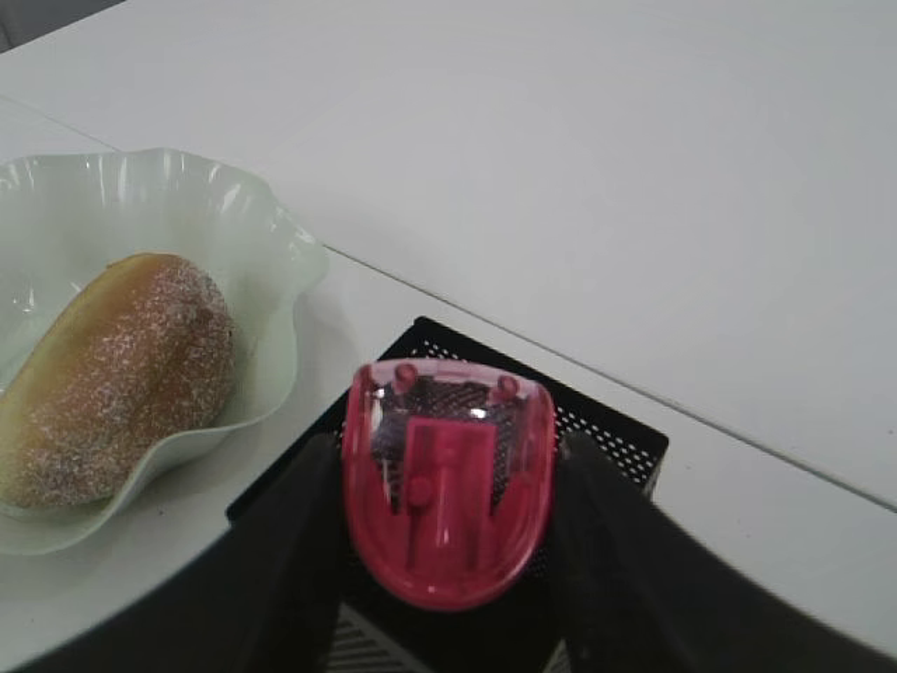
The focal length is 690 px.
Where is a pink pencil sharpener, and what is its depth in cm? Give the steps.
Pixel: (449, 484)
Edge pixels: (439, 610), (454, 361)
Size in pixels = sqrt((454 - 439)^2 + (610 - 361)^2) = 249 px
True size: about 3.9 cm
Depth = focal length * true size / size in pixels = 690 * 3.9 / 249 = 10.8 cm
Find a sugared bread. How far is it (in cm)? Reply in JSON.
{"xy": [112, 372], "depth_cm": 24.3}
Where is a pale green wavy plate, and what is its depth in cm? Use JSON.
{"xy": [266, 267], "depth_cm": 32.5}
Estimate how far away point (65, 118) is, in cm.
50.1
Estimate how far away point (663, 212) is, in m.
0.39
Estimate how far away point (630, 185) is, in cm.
41.4
